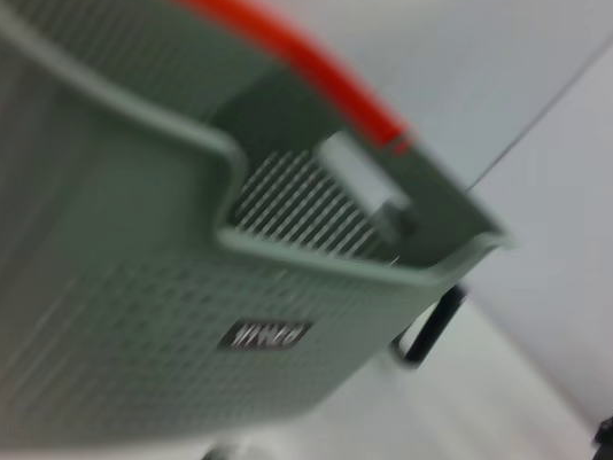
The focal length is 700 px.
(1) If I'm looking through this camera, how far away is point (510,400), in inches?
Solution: The camera is 31.1 inches from point (510,400).
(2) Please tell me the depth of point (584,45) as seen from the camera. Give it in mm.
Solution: Point (584,45) sits about 881 millimeters away.
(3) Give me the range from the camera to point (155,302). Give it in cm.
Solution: Point (155,302) sits about 26.5 centimeters away.
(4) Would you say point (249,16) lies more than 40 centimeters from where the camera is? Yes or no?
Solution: Yes
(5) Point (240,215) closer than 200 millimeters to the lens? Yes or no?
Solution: No
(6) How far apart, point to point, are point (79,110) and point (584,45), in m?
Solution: Roughly 0.824 meters.
